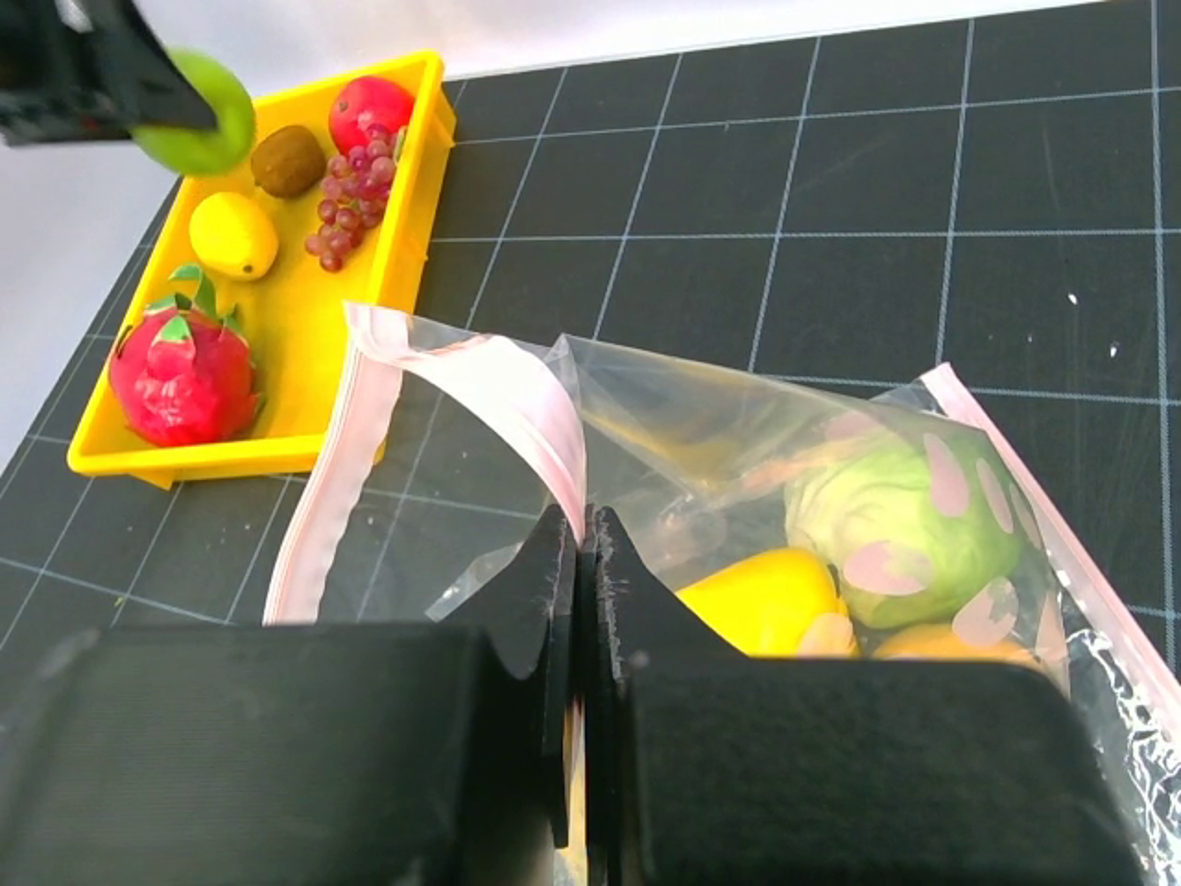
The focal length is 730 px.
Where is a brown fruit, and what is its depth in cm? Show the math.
Location: (288, 161)
Edges: (259, 184), (317, 141)
Apparent size = sqrt((317 - 259)^2 + (184 - 141)^2) = 72 px
Actual size: about 6.5 cm
Depth = focal length * actual size / apparent size = 730 * 6.5 / 72 = 65.9 cm
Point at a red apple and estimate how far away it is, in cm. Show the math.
Location: (371, 102)
Edges: (329, 126), (404, 92)
Apparent size = sqrt((404 - 329)^2 + (126 - 92)^2) = 82 px
Actual size: about 6.8 cm
Depth = focal length * actual size / apparent size = 730 * 6.8 / 82 = 60.5 cm
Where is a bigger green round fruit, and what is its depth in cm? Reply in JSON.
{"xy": [190, 152], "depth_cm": 46.1}
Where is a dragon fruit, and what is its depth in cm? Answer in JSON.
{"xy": [181, 370], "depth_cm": 49.5}
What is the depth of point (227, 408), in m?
0.52
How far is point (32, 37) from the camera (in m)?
0.36
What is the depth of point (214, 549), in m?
0.52
